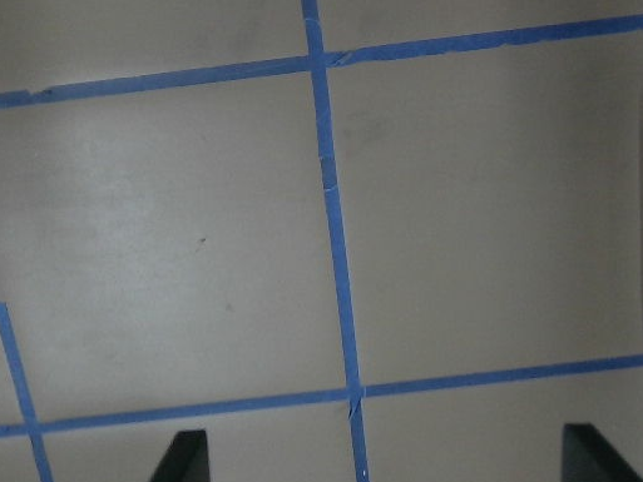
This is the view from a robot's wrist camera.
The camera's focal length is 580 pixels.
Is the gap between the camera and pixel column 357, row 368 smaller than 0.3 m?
no
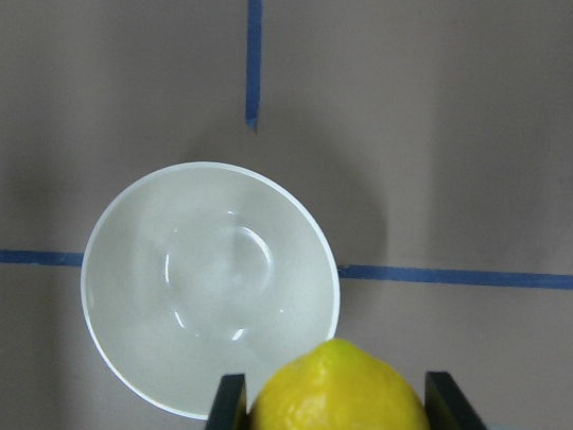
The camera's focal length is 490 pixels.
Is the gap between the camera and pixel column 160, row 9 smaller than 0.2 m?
no
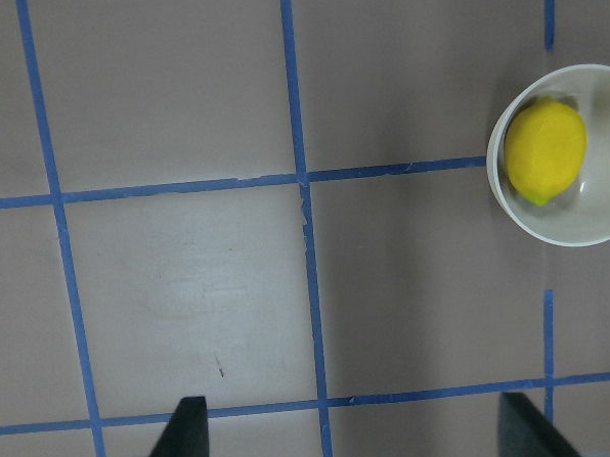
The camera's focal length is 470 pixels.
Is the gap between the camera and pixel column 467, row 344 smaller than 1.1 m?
yes
